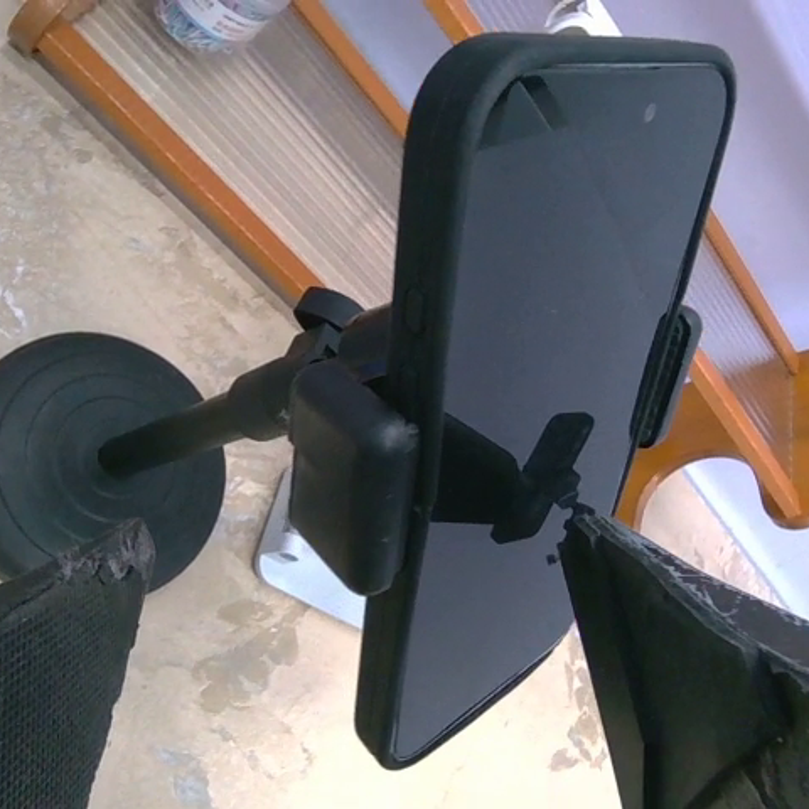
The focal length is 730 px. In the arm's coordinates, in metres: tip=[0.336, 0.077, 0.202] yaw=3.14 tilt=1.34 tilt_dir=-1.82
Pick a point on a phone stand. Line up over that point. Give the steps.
Phone stand: pixel (73, 455)
Going straight down, the gripper lands at: (372, 533)
Error right in the picture: about -0.001 m
Error up in the picture: about 0.058 m
Picture right, in the arm's axes = (cos(yaw), sin(yaw)) = (cos(3.14), sin(3.14)) = (-1.000, 0.002)
Picture up, in the arm's axes = (-sin(yaw), cos(yaw)) = (-0.002, -1.000)
Move = error right * picture right + error up * picture up = -0.001 * (-1.000, 0.002) + 0.058 * (-0.002, -1.000) = (0.001, -0.058) m
Goal = tip + move = (0.336, 0.077) + (0.001, -0.058) = (0.337, 0.019) m
Distance to move = sqrt(0.001^2 + (-0.058)^2) = 0.058 m
Lined up already (within 0.02 m)? 0.058 >= 0.02, so no
